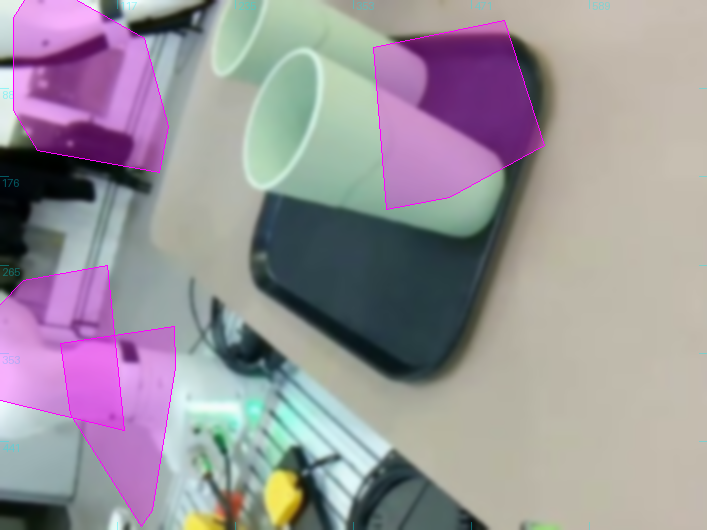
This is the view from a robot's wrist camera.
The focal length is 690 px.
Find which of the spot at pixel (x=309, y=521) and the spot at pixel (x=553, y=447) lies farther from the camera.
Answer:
spot at pixel (x=309, y=521)
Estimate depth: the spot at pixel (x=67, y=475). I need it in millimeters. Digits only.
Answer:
3600
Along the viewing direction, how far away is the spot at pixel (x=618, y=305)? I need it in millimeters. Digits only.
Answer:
372
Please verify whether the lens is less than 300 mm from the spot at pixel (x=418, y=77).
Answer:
No.
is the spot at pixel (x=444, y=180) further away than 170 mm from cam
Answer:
Yes.
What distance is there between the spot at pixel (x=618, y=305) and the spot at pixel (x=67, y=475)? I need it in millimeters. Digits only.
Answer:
3863
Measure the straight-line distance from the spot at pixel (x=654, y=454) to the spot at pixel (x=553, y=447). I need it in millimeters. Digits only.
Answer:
68
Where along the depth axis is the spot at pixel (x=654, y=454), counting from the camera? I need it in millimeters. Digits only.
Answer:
334
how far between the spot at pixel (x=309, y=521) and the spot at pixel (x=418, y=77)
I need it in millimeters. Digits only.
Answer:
462
